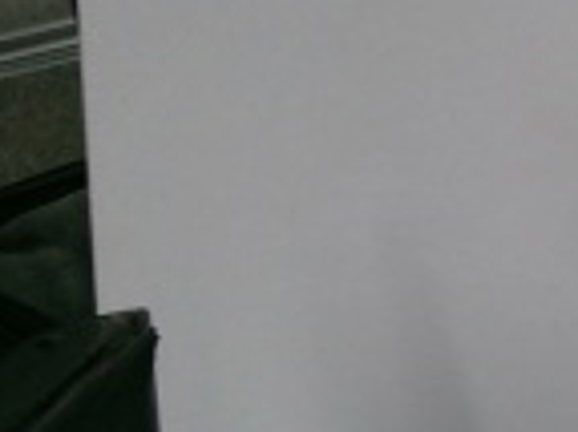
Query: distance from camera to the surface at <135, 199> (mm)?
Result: Around 214 mm
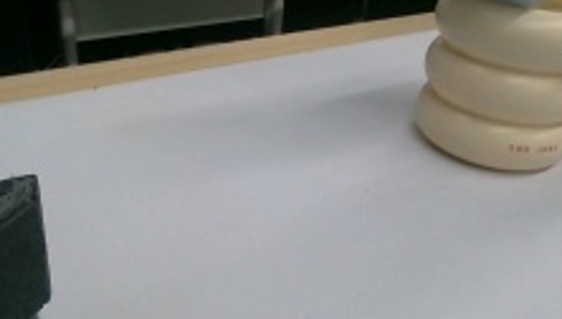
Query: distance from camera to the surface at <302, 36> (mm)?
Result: Around 588 mm
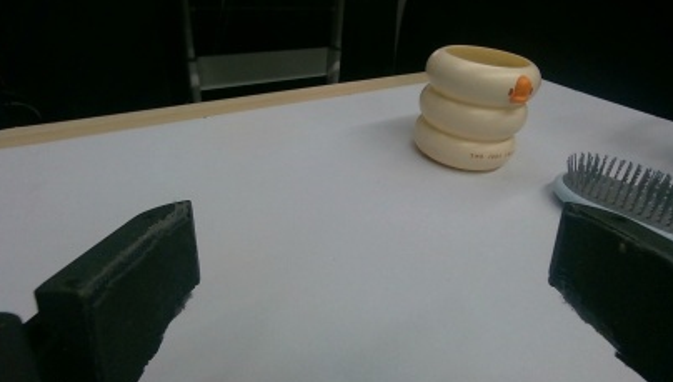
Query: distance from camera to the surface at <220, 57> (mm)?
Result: Around 1600 mm
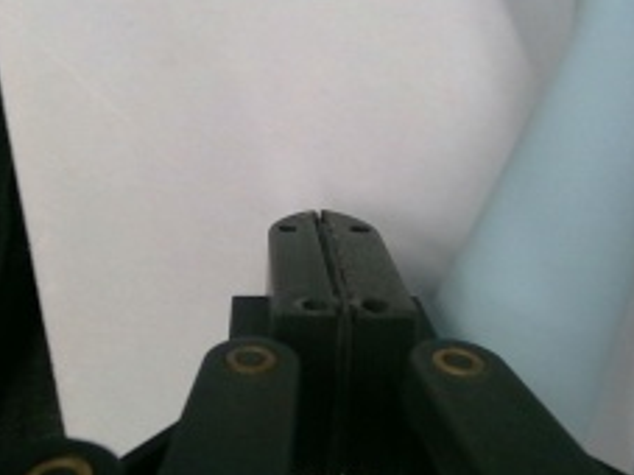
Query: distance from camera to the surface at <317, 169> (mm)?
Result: Around 120 mm
